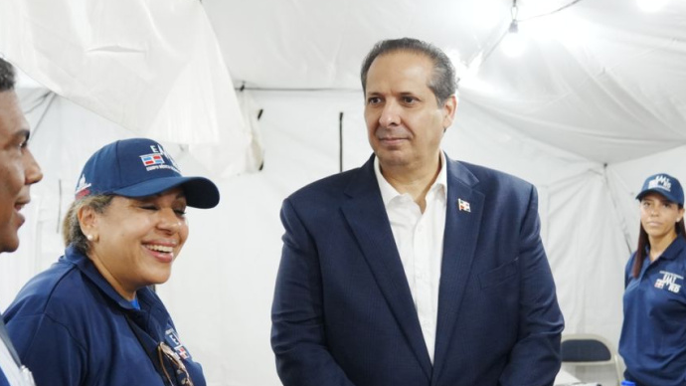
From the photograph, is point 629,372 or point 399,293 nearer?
point 399,293

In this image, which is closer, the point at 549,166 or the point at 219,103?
the point at 219,103

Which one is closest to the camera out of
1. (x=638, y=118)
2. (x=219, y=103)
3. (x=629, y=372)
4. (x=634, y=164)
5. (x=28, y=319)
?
(x=28, y=319)

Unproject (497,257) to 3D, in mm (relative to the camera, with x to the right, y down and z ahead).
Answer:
(357, 149, 1523)

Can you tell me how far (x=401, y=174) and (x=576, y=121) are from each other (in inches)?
136

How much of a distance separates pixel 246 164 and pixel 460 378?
12.7ft

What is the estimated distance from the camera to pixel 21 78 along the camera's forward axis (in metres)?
3.99

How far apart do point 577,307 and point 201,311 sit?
317 cm

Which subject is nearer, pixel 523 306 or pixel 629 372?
pixel 523 306

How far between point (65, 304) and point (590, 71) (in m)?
3.13

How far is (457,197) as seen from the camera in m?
1.56

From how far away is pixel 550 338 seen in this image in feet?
4.97

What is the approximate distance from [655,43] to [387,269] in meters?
2.19

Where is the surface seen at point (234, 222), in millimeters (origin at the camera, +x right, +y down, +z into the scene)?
(-894, 251, 5592)

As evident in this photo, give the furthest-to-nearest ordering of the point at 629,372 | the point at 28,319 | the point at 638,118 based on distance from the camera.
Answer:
the point at 638,118
the point at 629,372
the point at 28,319

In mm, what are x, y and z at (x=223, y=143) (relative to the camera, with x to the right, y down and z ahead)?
(-490, -198, 2807)

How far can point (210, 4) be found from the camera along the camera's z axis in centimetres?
362

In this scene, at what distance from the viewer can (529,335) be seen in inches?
59.8

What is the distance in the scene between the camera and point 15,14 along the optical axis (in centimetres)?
133

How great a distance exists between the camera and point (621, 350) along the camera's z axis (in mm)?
3494

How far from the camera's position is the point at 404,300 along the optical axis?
145cm

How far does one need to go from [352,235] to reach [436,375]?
364 millimetres

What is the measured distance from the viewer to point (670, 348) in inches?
124
